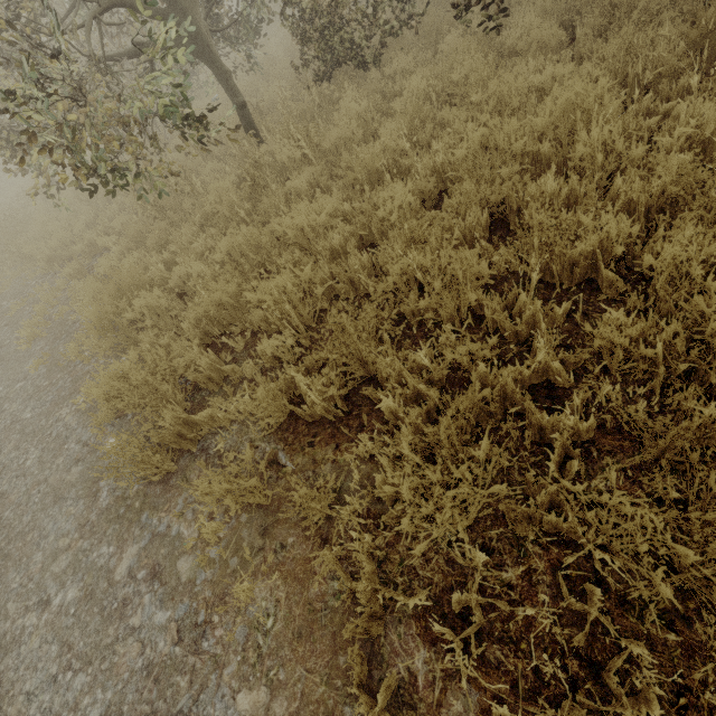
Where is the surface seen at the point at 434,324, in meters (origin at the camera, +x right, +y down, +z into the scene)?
(0.67, -0.29, 3.11)

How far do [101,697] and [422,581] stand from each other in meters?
2.24

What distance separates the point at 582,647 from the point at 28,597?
4095mm

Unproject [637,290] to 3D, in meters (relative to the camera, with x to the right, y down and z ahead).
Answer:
(2.01, -0.49, 2.58)

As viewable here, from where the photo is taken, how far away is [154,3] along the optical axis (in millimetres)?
3834

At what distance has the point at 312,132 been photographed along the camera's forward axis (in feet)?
17.2

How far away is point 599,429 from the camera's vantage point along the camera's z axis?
7.02 feet

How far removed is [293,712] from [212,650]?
0.66 meters

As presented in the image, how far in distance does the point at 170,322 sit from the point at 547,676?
5142 mm

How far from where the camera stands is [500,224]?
356cm

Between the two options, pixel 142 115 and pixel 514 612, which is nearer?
pixel 514 612

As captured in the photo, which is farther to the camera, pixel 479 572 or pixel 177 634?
pixel 177 634

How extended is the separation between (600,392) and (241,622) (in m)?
2.69

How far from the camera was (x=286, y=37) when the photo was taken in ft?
42.6

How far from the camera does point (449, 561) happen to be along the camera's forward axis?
203cm

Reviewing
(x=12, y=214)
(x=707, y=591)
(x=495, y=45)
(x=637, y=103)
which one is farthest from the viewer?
(x=12, y=214)

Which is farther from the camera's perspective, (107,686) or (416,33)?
(416,33)

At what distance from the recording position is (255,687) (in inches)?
79.4

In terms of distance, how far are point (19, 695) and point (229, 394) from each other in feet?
8.29

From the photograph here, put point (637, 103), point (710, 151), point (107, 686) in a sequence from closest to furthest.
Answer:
point (107, 686) → point (710, 151) → point (637, 103)

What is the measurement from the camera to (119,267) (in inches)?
268

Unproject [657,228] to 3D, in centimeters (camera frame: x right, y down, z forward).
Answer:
(224, -97, 268)

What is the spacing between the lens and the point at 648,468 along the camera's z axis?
194 centimetres
